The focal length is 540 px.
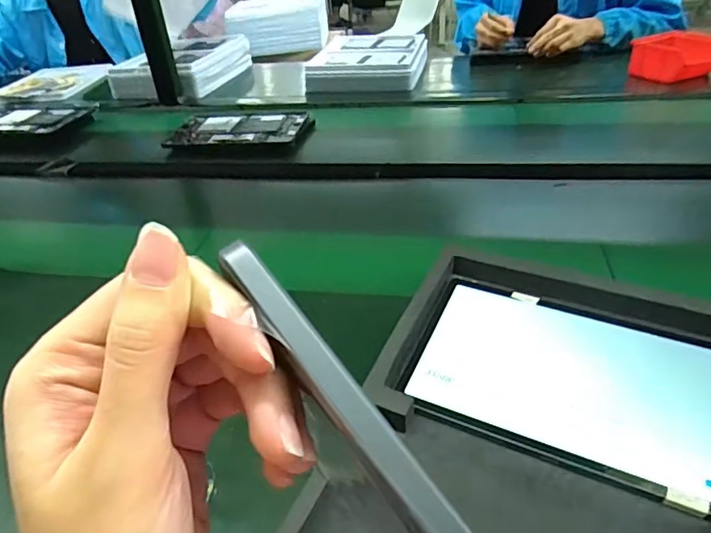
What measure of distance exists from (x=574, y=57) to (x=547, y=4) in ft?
0.74

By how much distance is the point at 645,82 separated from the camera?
3.896 ft

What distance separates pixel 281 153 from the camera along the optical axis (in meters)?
1.00

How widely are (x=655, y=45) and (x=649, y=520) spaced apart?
3.648 ft

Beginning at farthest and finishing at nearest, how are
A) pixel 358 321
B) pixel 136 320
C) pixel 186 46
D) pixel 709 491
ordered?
pixel 186 46
pixel 358 321
pixel 709 491
pixel 136 320

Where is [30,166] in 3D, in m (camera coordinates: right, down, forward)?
(-0.596, -0.183, 0.939)

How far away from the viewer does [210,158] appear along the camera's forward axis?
100.9 cm

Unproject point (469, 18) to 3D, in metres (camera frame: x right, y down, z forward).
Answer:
(0.327, -0.719, 1.591)

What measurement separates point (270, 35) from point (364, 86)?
34.38 inches

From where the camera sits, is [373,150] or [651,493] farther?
[373,150]

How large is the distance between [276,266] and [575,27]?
3.050 feet

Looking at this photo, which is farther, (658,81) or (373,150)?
(373,150)

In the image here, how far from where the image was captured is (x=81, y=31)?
5.653 ft

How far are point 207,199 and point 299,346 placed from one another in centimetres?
133.7

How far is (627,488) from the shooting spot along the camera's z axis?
397mm

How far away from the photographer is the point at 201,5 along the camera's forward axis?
1.59 meters

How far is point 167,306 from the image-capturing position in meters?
0.13

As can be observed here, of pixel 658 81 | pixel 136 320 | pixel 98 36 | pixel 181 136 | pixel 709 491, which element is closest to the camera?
pixel 136 320

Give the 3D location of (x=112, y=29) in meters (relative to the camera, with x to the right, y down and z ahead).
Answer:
(-0.805, -0.785, 1.720)

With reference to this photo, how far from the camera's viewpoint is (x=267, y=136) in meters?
1.01

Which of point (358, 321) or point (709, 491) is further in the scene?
point (358, 321)

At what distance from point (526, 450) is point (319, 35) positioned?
189.7cm

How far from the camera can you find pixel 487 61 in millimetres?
1444
